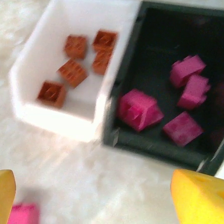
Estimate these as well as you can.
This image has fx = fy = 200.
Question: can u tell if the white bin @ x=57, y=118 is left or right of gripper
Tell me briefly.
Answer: Left.

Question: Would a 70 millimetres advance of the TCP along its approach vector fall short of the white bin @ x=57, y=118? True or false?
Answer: true

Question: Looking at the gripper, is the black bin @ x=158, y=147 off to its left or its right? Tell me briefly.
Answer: My answer: right.

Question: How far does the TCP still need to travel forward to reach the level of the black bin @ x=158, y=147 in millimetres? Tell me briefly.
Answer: About 101 millimetres.

